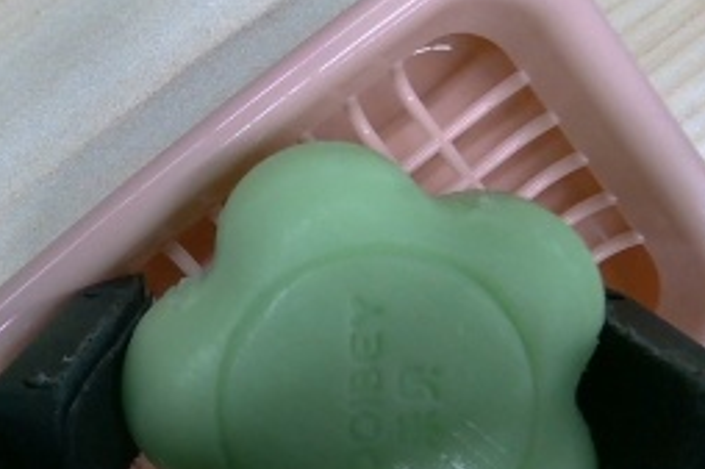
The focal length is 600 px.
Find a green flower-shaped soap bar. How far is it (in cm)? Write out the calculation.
Location: (353, 367)
Opposite edges: (126, 377), (575, 377)
Size in the image = 575 - 126 = 449 px
True size ≈ 5.6 cm
Depth = focal length * true size / size in the image = 600 * 5.6 / 449 = 7.5 cm
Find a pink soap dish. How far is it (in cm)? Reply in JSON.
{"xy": [470, 73], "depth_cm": 11.2}
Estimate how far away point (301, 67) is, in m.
0.091
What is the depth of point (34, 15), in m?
0.116
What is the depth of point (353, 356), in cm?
7.1
